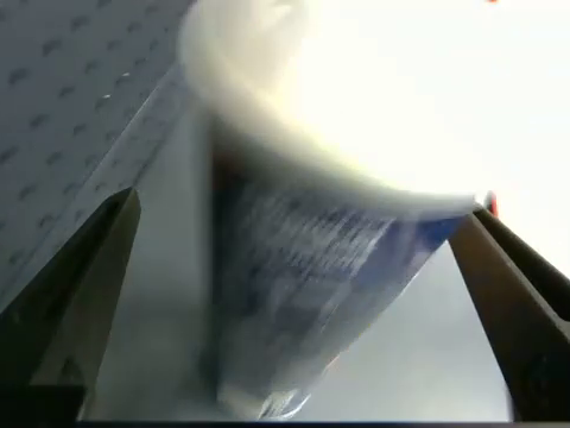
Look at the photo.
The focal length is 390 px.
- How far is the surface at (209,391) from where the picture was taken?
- 22.5 centimetres
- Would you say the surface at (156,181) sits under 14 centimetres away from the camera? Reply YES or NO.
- NO
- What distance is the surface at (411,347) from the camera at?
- 25.8 centimetres
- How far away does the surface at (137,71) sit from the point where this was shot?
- 29.0 centimetres
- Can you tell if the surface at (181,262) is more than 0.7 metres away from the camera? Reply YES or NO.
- NO
